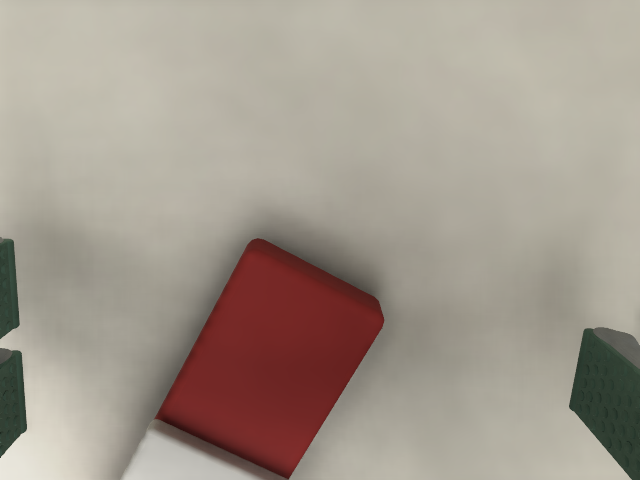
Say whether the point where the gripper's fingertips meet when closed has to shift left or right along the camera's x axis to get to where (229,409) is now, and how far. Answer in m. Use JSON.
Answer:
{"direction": "left", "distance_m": 0.024}

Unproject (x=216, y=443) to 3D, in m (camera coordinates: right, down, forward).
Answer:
(-0.034, 0.067, 0.192)

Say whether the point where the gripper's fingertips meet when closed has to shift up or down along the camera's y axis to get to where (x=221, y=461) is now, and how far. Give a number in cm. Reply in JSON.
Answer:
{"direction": "down", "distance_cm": 3.7}

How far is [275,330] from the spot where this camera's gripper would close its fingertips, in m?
0.014

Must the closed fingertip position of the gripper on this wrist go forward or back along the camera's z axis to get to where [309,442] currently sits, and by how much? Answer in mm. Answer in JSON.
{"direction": "forward", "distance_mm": 22}

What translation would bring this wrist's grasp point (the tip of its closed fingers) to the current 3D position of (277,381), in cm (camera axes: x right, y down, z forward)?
(-0.8, 1.2, 1.4)

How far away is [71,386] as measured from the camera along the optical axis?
20.9 centimetres

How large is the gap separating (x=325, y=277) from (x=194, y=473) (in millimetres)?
75

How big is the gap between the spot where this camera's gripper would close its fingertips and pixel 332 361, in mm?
17

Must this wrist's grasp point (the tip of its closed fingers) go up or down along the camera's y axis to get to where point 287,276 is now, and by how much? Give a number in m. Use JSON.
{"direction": "up", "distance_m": 0.022}

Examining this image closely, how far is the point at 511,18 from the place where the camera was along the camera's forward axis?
0.179 meters

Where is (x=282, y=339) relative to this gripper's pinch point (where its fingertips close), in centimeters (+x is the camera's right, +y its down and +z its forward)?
(-0.7, -0.2, 1.1)

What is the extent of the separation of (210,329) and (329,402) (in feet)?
0.149

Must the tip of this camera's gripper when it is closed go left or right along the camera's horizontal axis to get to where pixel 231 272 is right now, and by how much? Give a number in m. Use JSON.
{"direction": "left", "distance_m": 0.025}

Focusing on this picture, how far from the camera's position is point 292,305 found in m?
0.180

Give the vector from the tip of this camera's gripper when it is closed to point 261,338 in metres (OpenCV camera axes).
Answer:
(-0.013, -0.003, 0.010)

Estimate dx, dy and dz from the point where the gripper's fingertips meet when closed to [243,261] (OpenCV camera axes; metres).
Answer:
(-0.018, -0.027, 0.006)

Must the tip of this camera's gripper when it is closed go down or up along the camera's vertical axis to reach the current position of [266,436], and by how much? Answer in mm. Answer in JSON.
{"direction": "down", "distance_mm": 31}

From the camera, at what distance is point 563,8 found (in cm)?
17.8

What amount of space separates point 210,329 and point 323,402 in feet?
0.143
